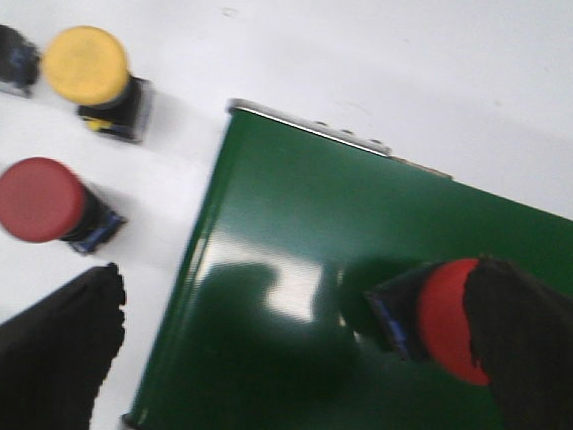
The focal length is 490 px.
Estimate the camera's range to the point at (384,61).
314 mm.
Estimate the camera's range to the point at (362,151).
234 mm.
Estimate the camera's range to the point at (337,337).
225 mm.
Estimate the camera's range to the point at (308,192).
231 mm.
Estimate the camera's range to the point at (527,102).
317 mm.
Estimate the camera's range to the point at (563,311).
78 mm.
